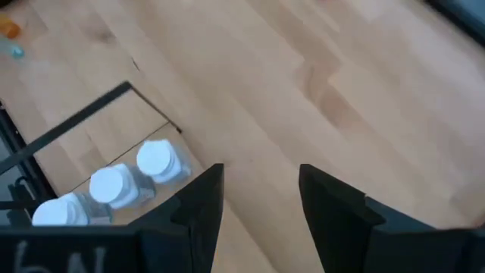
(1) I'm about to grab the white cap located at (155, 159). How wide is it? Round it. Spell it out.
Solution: four centimetres
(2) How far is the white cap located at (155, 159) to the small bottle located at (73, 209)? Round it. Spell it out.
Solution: eleven centimetres
